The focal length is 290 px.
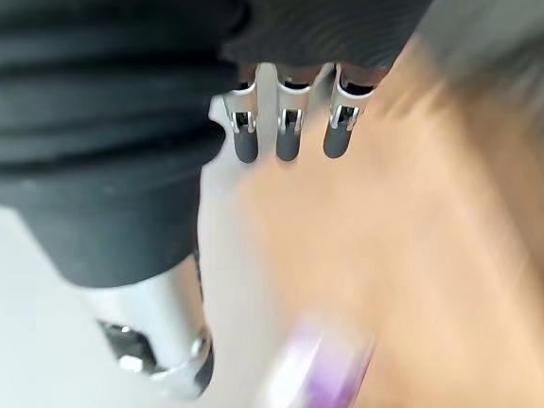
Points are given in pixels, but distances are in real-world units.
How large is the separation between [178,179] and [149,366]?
6.1 cm

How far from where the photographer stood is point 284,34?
62 millimetres

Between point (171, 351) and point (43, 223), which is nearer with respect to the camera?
point (43, 223)

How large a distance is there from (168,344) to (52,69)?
0.072 m

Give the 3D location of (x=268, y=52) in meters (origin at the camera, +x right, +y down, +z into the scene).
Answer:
(-0.001, -0.034, 0.066)

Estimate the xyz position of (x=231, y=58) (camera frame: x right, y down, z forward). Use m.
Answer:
(-0.009, -0.032, 0.065)

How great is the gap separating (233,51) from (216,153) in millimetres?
22

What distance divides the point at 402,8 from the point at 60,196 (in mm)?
79

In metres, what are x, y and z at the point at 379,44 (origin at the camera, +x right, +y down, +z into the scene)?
(0.026, -0.039, 0.073)

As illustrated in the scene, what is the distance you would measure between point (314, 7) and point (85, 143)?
1.98 inches

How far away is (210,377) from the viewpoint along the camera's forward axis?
0.317ft

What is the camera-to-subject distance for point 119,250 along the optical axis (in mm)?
62

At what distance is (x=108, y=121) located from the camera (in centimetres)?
4.9

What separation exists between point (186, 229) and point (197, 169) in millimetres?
15

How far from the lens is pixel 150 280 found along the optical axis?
68 mm

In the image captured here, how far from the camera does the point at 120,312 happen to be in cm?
7.1

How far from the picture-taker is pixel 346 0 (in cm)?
5.9

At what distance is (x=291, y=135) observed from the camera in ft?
0.524

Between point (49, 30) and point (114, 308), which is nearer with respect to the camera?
point (49, 30)

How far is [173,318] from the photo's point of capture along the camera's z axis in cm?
7.9

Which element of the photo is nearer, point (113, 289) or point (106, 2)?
point (106, 2)
